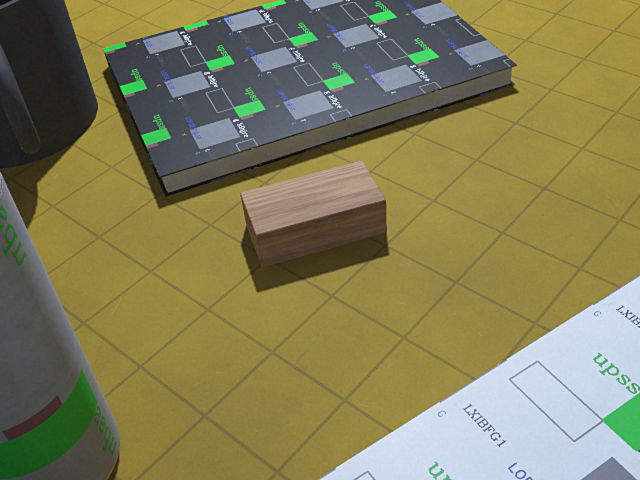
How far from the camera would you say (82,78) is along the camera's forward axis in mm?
442

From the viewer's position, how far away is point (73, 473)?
10.53 inches

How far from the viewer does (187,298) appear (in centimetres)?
35.2

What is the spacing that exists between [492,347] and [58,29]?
0.275 metres

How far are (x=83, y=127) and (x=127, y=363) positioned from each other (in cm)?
17.5

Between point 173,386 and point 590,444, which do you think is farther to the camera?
point 173,386

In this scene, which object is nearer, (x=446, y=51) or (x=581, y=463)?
(x=581, y=463)

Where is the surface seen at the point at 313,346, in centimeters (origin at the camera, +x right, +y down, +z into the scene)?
(-0.3, 4.4, 32.7)

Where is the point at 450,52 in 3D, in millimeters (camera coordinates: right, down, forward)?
(76, -109, 457)

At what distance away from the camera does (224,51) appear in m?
0.477

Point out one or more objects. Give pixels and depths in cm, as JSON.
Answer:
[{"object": "block", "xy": [314, 213], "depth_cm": 35.5}]

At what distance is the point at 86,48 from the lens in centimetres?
52.0

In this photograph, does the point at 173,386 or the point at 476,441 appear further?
the point at 173,386

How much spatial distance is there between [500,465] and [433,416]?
0.027 meters

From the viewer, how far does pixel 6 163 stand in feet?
1.412

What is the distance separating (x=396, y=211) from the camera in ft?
1.257

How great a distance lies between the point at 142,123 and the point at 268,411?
0.195m

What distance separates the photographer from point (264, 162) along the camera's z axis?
1.368 ft
